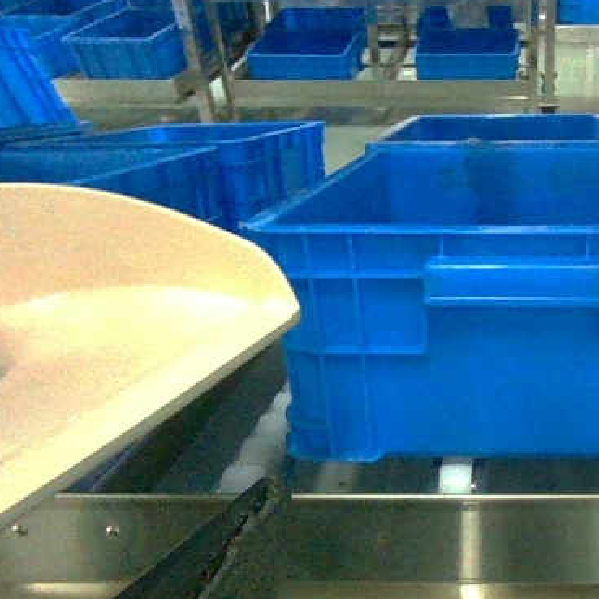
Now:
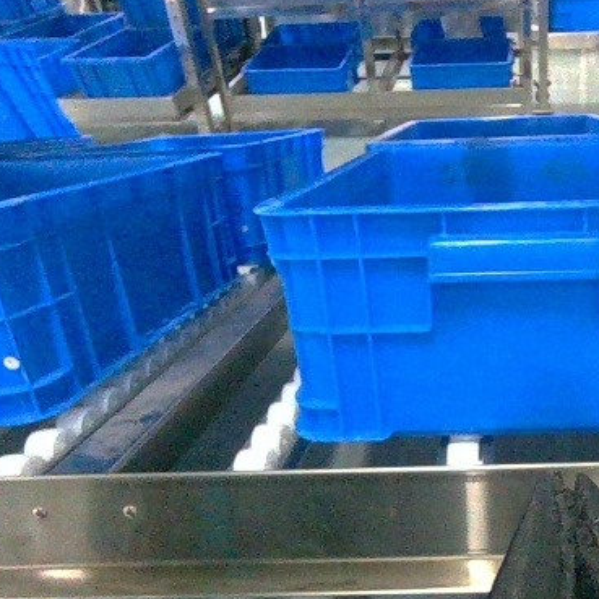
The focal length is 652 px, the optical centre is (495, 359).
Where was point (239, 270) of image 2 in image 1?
hidden
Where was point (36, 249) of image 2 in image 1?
hidden
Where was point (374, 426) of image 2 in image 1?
[365, 446]
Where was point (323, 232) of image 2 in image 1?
[317, 250]
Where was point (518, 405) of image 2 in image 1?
[513, 429]
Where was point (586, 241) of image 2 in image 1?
[588, 267]
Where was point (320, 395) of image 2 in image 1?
[311, 414]
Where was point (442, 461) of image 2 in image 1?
[434, 484]
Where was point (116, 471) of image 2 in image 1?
[99, 490]
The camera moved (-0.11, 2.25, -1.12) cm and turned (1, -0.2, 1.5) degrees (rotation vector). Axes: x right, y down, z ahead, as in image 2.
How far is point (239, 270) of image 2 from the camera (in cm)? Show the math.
In image 1: hidden, so can't triangulate
Estimated depth ≈ 85.4 cm
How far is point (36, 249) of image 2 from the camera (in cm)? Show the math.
In image 1: hidden, so can't triangulate
Estimated depth ≈ 47.3 cm
